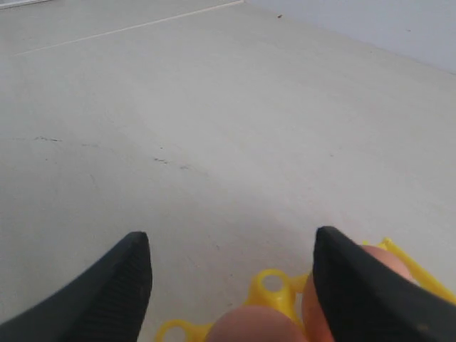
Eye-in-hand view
L/R of the yellow tray seen at (292, 288) w.r.t. gripper	right
gripper advance to level with the yellow tray seen at (292, 288) (mm)	31
